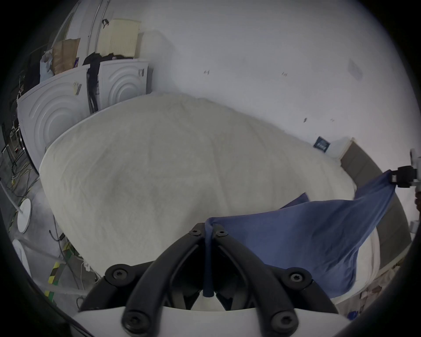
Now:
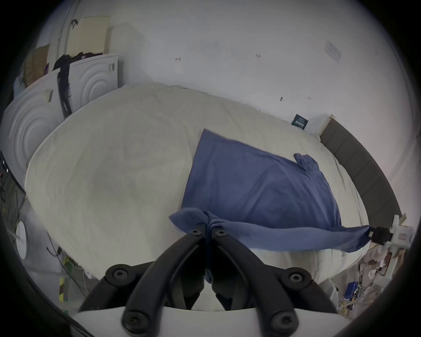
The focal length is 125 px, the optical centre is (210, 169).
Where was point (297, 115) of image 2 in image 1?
[319, 137]
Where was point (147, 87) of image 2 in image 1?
[175, 97]
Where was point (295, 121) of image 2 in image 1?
[317, 143]
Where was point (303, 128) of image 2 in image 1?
[324, 151]
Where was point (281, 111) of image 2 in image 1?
[305, 133]
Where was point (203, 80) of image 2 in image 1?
[230, 95]
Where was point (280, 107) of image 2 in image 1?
[303, 128]
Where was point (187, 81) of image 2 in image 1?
[215, 95]
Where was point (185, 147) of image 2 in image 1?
[211, 162]
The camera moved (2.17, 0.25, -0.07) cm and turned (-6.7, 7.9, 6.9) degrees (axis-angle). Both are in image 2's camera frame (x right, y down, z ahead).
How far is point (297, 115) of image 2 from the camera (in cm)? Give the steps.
Same point in image 1: (319, 137)
Lens distortion: too large to triangulate
Depth by eye ≈ 96.5 cm
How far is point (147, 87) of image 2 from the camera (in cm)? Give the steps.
Same point in image 1: (175, 97)
Lens distortion: too large to triangulate
Depth by eye ≈ 74.6 cm
